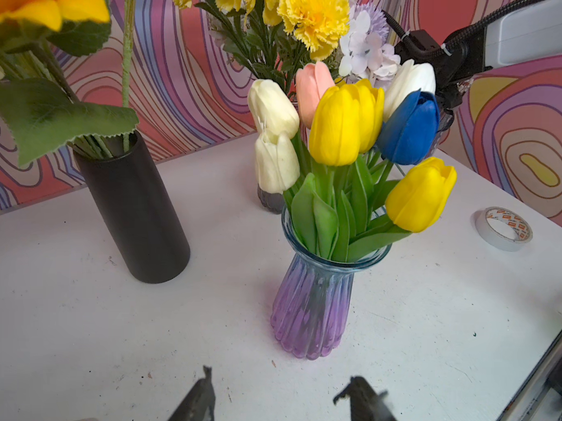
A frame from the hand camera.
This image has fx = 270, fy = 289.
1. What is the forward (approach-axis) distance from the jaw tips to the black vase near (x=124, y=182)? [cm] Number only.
23.9
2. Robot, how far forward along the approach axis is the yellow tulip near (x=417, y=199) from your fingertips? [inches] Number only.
3.6
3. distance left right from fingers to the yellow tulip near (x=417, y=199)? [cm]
8.2 right
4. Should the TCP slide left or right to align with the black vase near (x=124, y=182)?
left
